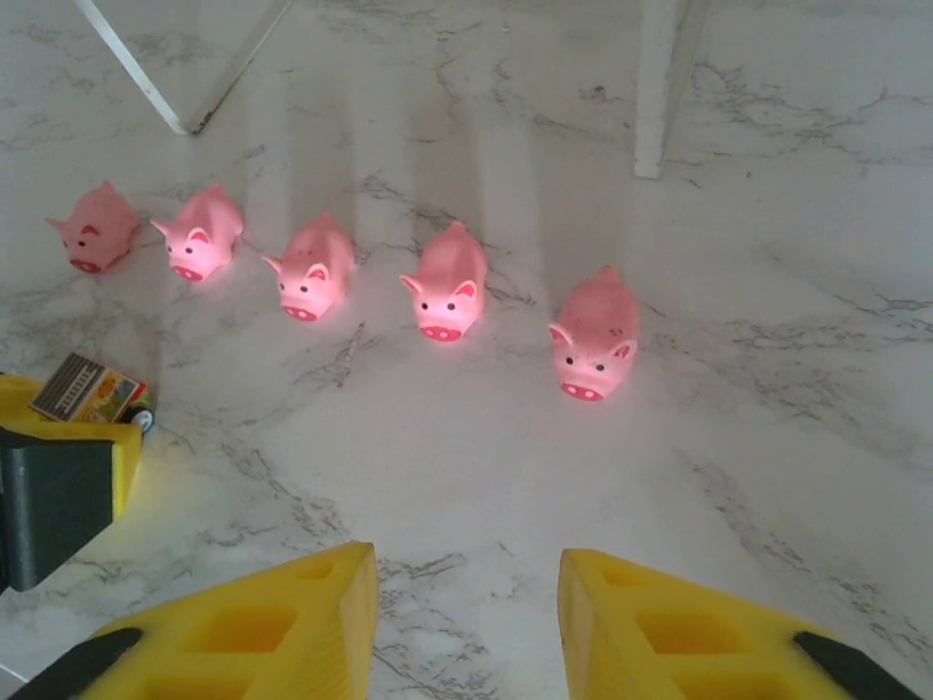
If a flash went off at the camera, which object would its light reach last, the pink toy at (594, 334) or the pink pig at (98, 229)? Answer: The pink pig.
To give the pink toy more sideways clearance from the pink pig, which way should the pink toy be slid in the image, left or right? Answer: Right.
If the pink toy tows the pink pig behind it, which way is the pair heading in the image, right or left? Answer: Right.
